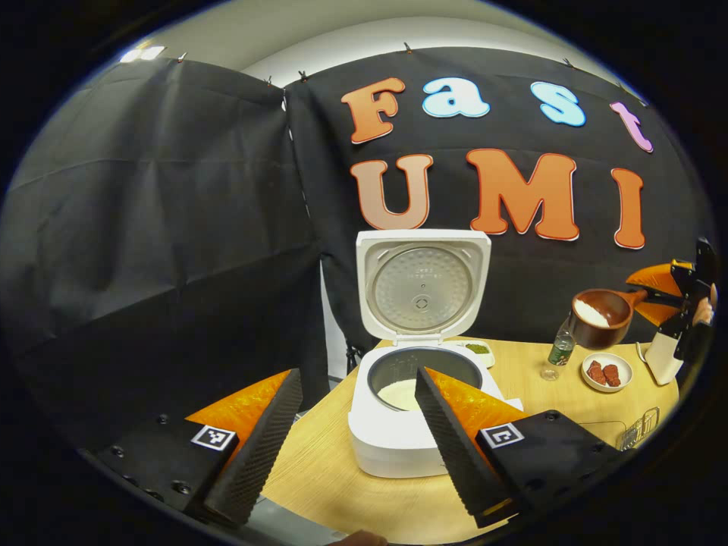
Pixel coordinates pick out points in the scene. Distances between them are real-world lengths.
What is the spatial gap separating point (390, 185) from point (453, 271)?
1.794ft

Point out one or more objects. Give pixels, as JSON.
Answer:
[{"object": "rice cooker", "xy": [417, 413]}]

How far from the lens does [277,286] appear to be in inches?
33.46

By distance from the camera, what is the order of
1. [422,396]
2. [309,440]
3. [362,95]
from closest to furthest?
[422,396] < [309,440] < [362,95]

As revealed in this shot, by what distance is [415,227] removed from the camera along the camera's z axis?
2.708ft

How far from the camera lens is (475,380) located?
360 mm

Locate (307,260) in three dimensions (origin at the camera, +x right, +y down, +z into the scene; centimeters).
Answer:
(-24.2, -6.1, 101.7)

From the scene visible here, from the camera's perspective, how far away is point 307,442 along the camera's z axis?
35.6cm

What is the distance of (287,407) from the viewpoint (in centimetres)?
10.7

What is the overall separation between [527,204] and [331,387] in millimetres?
1442

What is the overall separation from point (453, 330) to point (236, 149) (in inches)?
36.82

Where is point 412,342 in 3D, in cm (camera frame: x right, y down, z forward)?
(10.8, 17.1, 50.1)

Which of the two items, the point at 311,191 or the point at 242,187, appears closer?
the point at 242,187

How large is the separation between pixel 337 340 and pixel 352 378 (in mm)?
640

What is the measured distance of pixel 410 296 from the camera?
17.98 inches

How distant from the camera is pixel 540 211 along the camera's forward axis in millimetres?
568

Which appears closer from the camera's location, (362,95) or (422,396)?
(422,396)

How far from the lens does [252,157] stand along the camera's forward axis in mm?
746
